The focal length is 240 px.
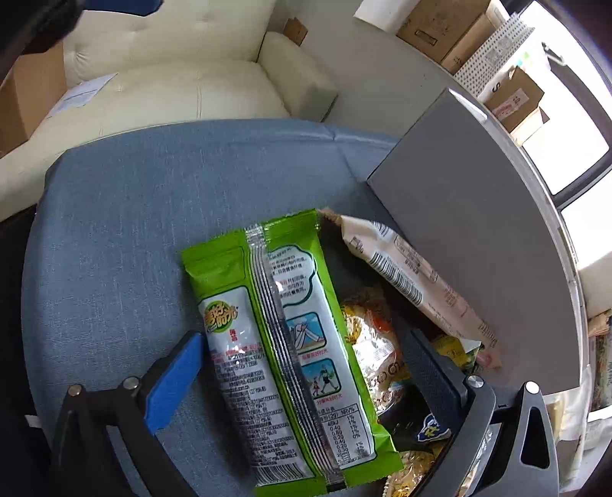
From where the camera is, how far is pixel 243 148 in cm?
17.4

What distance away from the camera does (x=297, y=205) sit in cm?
16.9

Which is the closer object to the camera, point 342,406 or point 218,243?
point 342,406

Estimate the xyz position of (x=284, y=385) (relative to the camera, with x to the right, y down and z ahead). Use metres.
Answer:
(-0.008, 0.053, 0.093)

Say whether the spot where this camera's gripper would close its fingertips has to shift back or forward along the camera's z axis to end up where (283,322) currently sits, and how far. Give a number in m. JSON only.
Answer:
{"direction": "back", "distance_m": 0.027}

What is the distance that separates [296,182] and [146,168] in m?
0.12

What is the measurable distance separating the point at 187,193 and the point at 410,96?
1.693ft

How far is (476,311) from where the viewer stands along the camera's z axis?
0.16 m

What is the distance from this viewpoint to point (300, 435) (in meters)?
0.09

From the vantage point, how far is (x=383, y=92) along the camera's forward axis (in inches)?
17.30

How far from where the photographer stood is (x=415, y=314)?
0.527 ft

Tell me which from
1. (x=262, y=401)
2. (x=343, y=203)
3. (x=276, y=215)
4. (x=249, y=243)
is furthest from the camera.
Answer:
(x=343, y=203)

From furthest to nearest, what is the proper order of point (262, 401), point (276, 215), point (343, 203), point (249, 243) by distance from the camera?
point (343, 203) → point (276, 215) → point (249, 243) → point (262, 401)

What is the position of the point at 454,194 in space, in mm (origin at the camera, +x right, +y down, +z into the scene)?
(114, -53, 143)

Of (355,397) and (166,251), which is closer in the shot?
(355,397)

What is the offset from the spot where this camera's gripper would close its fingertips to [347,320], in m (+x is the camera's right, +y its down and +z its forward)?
(0.025, -0.005, 0.000)

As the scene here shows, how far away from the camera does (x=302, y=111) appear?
622 millimetres

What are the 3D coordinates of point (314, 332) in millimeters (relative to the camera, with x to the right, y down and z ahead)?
(6, 30, 101)

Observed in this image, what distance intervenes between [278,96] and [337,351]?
33.77 inches

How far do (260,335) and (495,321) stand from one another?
19.1 cm

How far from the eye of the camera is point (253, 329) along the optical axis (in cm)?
10.1

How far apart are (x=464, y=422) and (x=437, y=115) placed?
180mm

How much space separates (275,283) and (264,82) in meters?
0.92

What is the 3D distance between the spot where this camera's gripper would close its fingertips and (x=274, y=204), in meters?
0.09

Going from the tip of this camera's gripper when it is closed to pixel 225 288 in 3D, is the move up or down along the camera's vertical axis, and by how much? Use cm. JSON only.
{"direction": "up", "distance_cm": 2.5}

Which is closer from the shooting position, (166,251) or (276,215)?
(166,251)

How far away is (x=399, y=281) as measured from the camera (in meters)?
0.12
